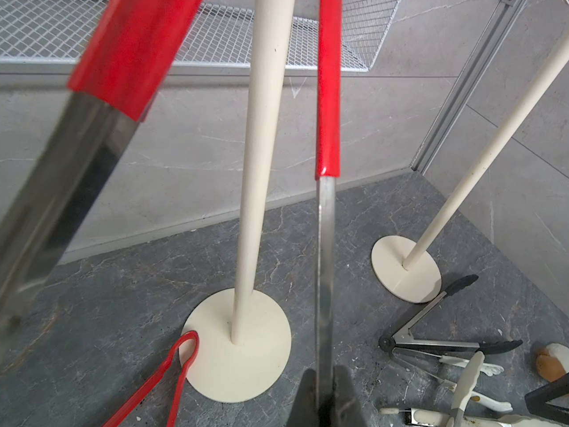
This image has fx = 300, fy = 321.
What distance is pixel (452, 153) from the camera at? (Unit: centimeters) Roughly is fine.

The camera is 71 centimeters from pixel (452, 153).

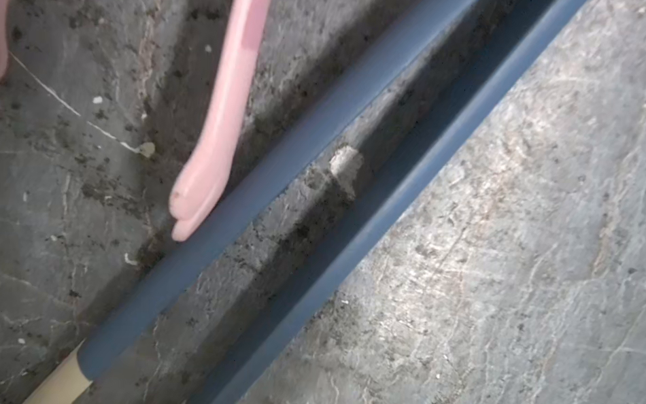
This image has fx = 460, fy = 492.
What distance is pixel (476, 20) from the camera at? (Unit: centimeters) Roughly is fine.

The camera is 11 centimeters from pixel (476, 20).

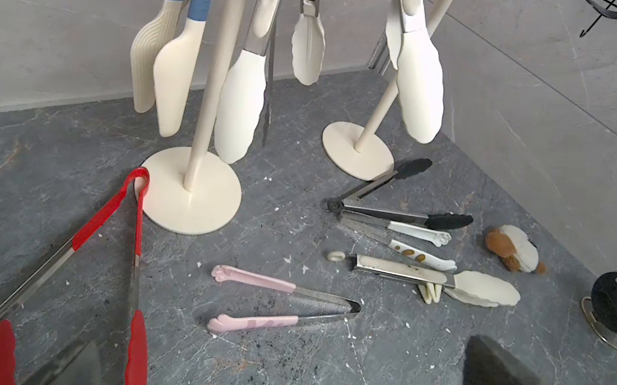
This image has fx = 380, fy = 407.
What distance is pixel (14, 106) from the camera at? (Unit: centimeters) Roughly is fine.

The camera is 47 centimeters from pixel (14, 106).

